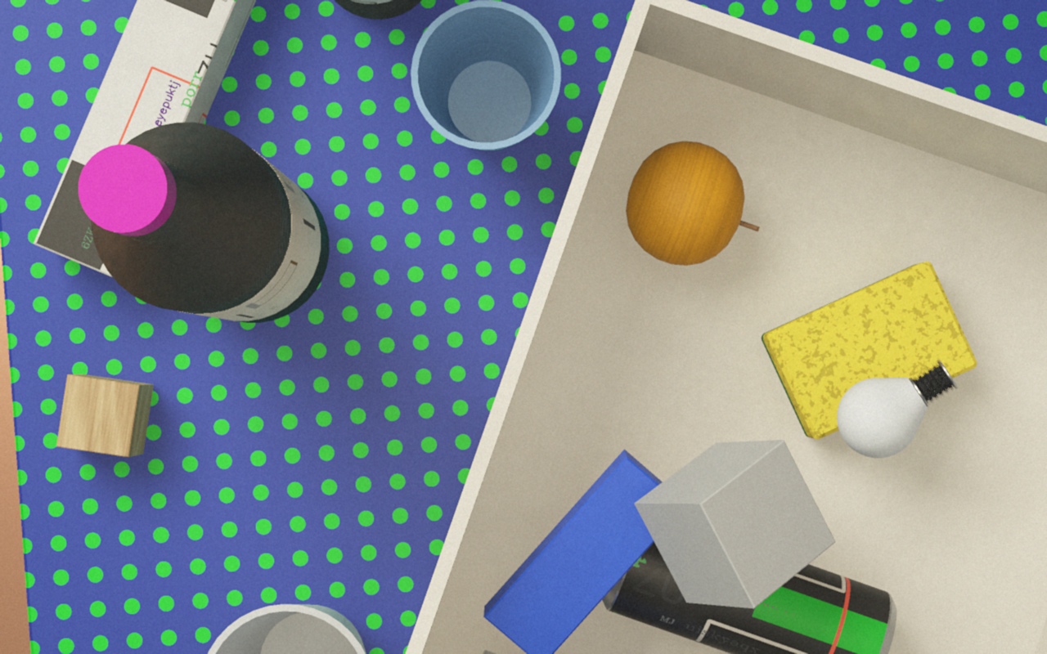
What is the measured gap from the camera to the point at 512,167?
925mm

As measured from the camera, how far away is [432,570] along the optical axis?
92.0 centimetres

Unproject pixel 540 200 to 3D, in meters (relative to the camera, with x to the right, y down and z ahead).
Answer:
(0.008, -0.063, 0.924)

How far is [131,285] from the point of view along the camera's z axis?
729 millimetres

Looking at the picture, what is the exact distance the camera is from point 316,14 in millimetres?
927

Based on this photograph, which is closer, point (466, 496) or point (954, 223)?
point (466, 496)

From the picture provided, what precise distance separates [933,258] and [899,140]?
6.2 cm

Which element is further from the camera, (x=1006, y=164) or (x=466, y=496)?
(x=1006, y=164)

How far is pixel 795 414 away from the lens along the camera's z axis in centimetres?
91.9

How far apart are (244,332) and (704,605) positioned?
265 millimetres

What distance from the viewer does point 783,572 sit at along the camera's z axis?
31.55 inches

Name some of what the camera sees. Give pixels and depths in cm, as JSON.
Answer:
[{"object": "cup", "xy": [486, 74], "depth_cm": 92.2}, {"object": "block", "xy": [735, 523], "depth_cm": 79.1}]

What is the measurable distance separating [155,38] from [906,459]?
1.384 feet

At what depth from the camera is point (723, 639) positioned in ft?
2.861

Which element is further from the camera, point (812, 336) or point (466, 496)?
point (812, 336)

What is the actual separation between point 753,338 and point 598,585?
15.7 cm

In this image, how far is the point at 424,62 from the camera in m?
0.848

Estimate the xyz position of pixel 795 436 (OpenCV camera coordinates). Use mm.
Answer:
(135, 54, 919)
